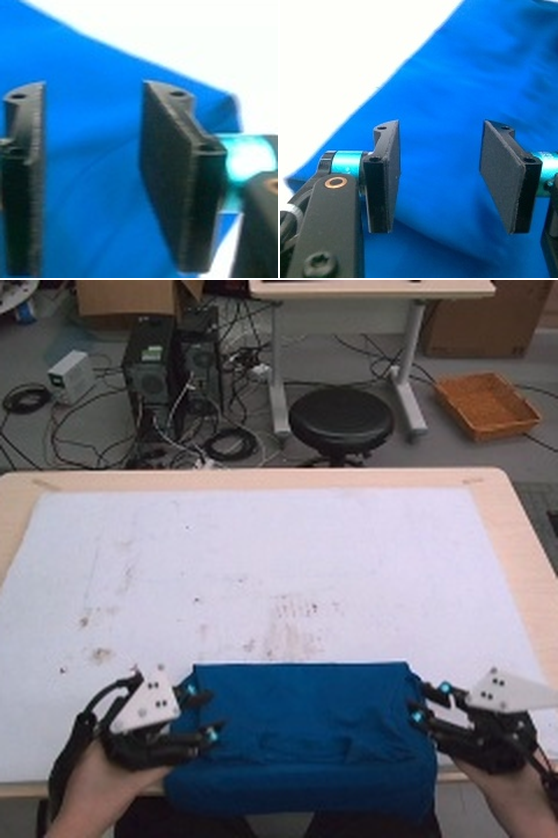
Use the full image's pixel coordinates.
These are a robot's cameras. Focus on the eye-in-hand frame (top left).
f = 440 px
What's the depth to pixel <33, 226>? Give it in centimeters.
8.4 centimeters

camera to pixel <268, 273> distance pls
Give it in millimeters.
70 millimeters

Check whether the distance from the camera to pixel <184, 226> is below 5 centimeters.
no

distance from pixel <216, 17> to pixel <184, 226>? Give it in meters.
0.201 meters

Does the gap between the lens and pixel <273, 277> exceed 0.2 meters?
no

